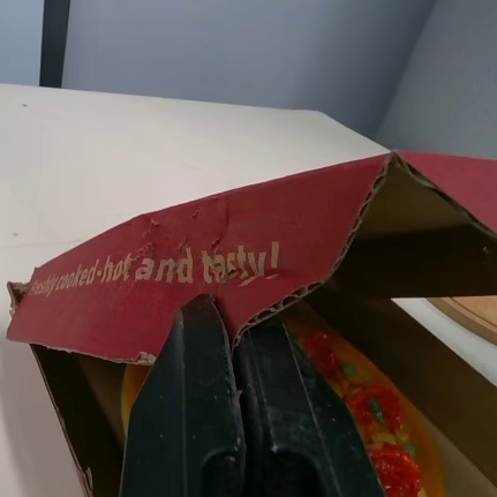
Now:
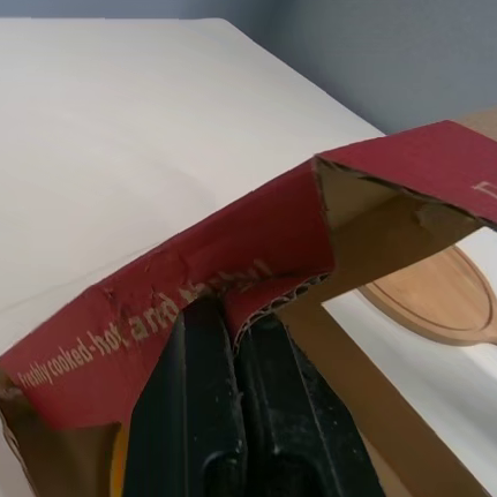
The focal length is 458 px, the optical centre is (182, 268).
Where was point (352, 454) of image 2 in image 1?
on the gripper
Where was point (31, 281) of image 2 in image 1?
hidden
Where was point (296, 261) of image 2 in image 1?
on the gripper
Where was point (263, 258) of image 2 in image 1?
on the gripper
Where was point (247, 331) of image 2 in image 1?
on the gripper
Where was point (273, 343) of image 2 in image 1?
on the gripper
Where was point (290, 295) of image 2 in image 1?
on the gripper
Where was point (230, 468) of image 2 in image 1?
on the gripper
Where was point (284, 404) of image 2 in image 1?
on the gripper
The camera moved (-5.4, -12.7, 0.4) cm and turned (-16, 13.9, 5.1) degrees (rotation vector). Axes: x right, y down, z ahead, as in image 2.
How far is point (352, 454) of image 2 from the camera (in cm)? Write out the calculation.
Match in image 1: it moves with the camera, so can't triangulate
Depth ≈ 5.9 cm
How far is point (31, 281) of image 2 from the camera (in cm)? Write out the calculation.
Match in image 1: hidden, so can't triangulate
Depth ≈ 32.0 cm
